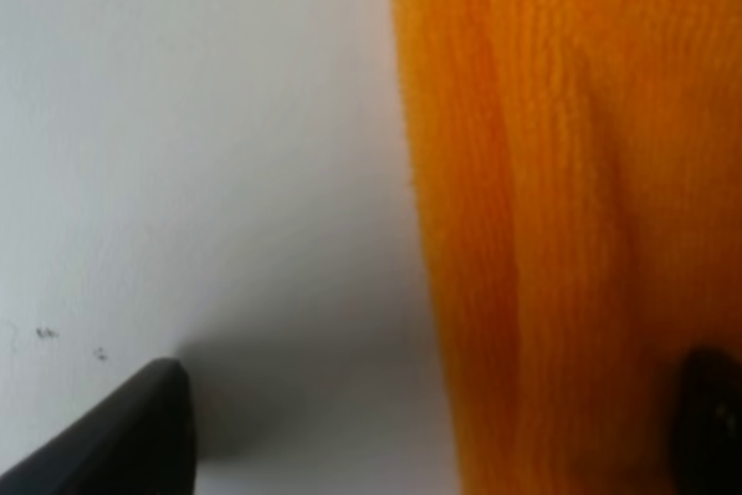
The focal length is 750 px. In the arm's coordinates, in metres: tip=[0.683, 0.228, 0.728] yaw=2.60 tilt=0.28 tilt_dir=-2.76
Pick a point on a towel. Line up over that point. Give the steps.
Towel: at (598, 46)
Going straight down, the gripper lands at: (425, 385)
Offset right in the image ~ 0.021 m
Offset up in the image ~ 0.054 m
Image right, in the arm's axes = (cos(yaw), sin(yaw)) = (cos(2.60), sin(2.60)) = (-0.857, 0.516)
Image up, in the arm's axes = (-sin(yaw), cos(yaw)) = (-0.516, -0.857)
Move = offset right * image right + offset up * image up = 0.021 * (-0.857, 0.516) + 0.054 * (-0.516, -0.857) = (-0.046, -0.035) m
Target = tip + move = (0.683, 0.228) + (-0.046, -0.035) = (0.637, 0.193) m
Distance to move = sqrt((-0.046)**2 + (-0.035)**2) = 0.058 m
Already lined up (within 0.02 m)? 0.058 >= 0.02, so no
